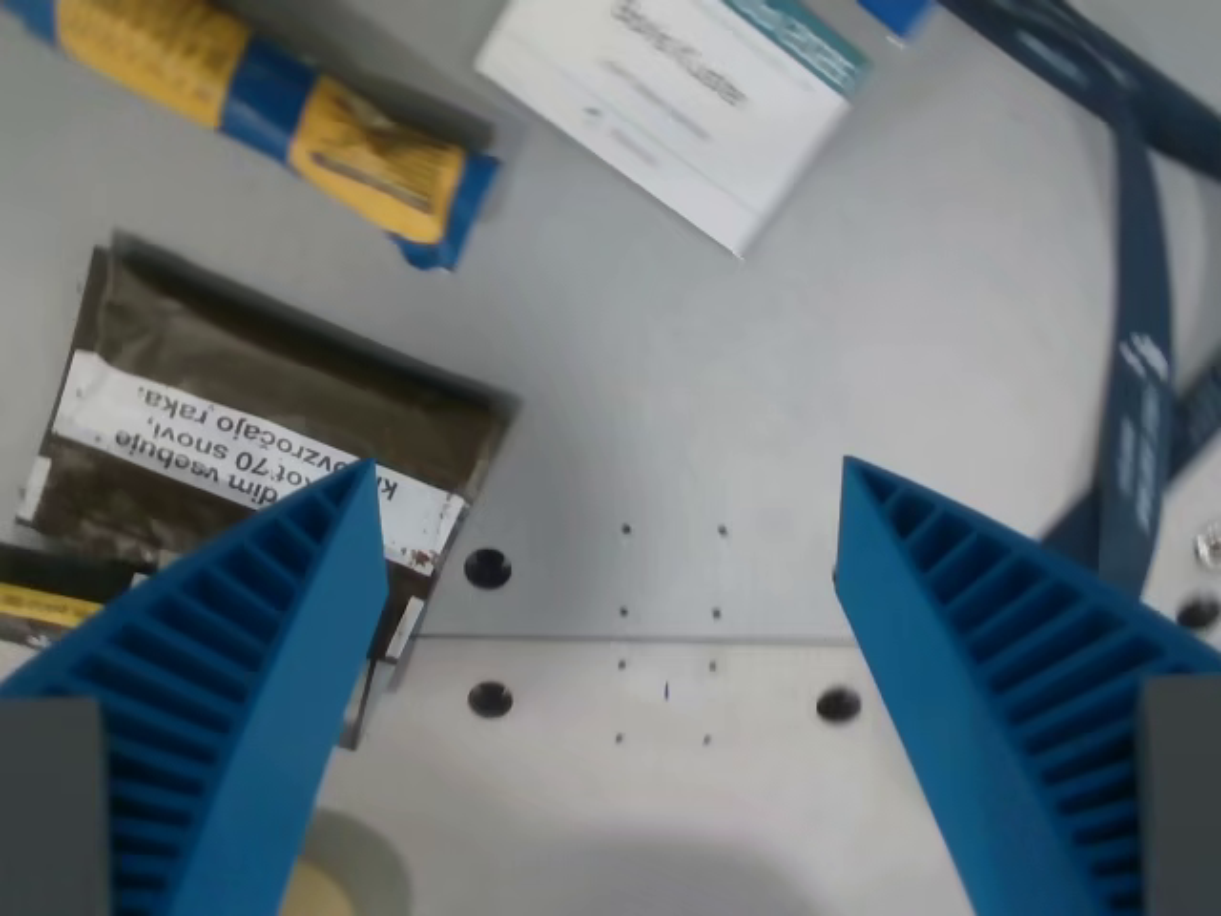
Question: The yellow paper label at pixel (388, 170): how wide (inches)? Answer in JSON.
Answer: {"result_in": 1.1}

